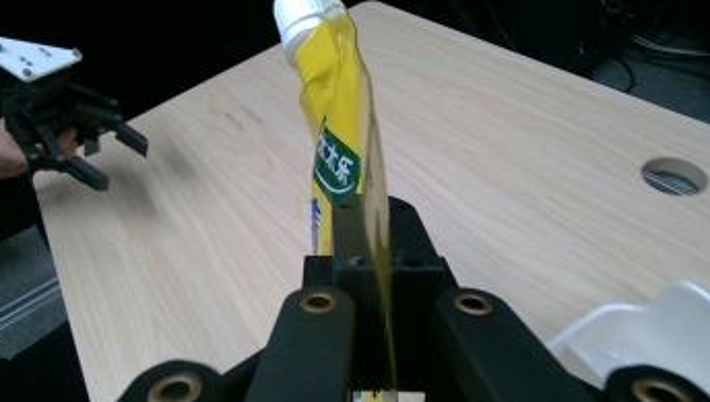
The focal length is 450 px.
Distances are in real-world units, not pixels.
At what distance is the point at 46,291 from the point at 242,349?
4.070ft

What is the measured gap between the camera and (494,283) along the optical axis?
0.37 m

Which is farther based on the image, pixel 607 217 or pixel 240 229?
pixel 240 229

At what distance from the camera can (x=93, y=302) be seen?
422mm

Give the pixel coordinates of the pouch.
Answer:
[341,143]

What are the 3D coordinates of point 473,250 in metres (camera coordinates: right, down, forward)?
(0.102, 0.043, 0.396)

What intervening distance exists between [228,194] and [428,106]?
0.26m

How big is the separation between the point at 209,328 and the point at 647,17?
186.8 cm

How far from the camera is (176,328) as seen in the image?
1.274 feet

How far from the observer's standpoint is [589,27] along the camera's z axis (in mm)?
1527

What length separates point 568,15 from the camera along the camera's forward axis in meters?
1.39

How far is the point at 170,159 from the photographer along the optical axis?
56.0cm

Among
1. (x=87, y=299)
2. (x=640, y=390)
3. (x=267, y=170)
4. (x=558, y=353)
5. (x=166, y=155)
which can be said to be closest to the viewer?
(x=640, y=390)

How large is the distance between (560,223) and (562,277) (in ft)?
0.18

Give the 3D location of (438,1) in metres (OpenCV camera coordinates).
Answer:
(0.294, -0.710, 1.602)

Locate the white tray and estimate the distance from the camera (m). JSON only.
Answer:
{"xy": [682, 345], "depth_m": 0.270}

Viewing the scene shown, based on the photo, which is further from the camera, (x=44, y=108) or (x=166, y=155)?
(x=166, y=155)

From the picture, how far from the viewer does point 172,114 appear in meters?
0.63

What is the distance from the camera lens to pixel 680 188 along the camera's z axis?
16.58 inches
